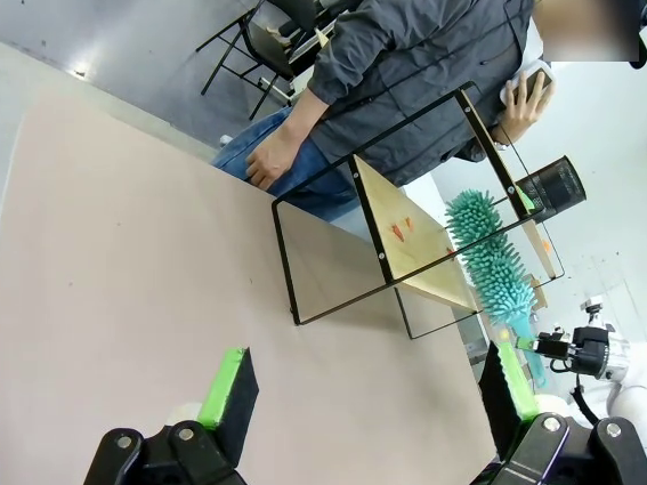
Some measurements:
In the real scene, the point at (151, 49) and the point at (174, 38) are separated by 9.8 inches, point to point.
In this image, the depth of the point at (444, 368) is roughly 38.1 inches.
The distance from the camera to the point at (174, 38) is 74.8 inches.
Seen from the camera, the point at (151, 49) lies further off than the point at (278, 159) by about 39.6 inches.
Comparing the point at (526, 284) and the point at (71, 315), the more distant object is the point at (526, 284).
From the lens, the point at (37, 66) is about 42.8 inches away.
